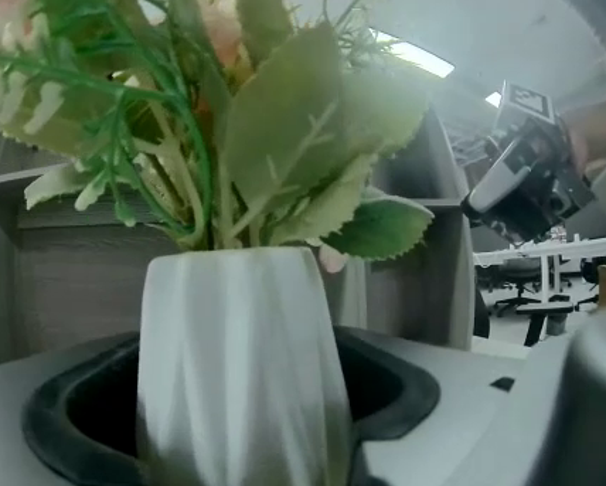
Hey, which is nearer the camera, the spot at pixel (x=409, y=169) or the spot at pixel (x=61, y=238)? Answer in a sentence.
Of the two, the spot at pixel (x=409, y=169) and the spot at pixel (x=61, y=238), the one nearest the camera is the spot at pixel (x=61, y=238).
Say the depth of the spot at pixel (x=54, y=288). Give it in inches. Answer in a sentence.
In camera coordinates, the spot at pixel (x=54, y=288) has a depth of 8.0 inches.
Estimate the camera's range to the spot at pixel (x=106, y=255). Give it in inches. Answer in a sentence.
Seen from the camera, the spot at pixel (x=106, y=255) lies at a depth of 9.9 inches.
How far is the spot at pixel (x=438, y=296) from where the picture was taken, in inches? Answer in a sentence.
The spot at pixel (x=438, y=296) lies at roughly 16.5 inches from the camera.
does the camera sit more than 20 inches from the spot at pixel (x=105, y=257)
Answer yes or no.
No
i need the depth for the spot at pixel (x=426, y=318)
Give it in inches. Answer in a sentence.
The distance from the camera to the spot at pixel (x=426, y=318) is 17.5 inches.
